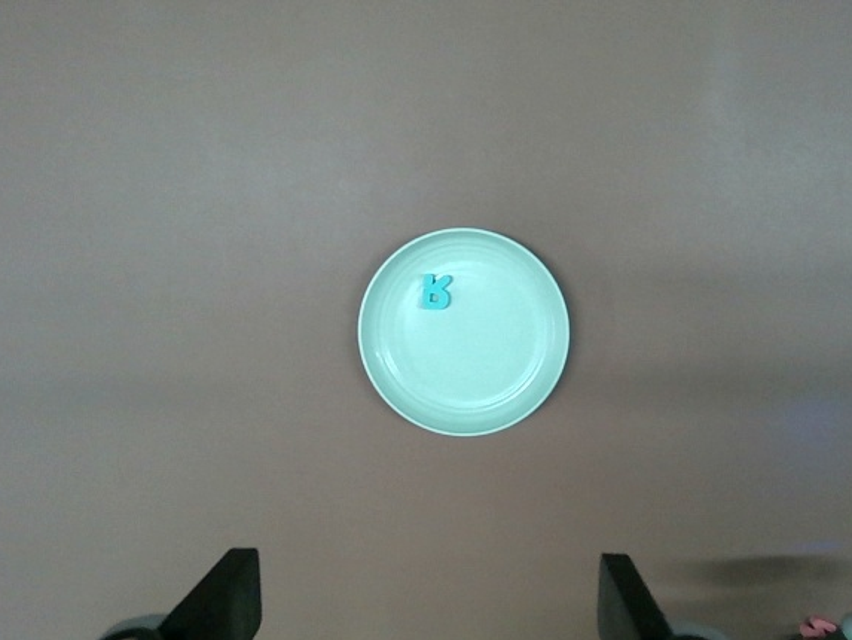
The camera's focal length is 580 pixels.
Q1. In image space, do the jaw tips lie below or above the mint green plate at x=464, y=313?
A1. below

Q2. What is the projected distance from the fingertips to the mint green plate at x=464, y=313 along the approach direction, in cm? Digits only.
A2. 40.7

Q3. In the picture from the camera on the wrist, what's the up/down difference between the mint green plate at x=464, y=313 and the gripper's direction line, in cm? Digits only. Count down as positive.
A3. -7.6

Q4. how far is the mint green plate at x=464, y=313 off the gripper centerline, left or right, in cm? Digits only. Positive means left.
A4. -0.7

